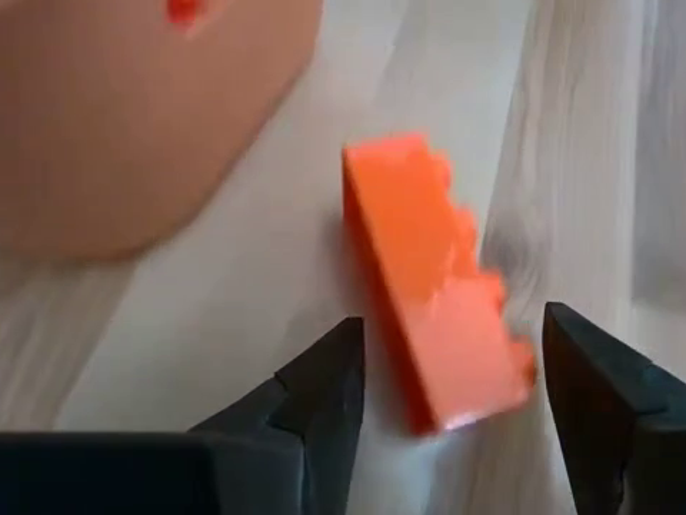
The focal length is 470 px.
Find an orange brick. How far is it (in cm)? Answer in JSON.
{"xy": [435, 303], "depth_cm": 9.0}
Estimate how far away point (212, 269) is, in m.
0.124
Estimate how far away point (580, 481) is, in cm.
8.7
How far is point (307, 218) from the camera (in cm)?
13.2
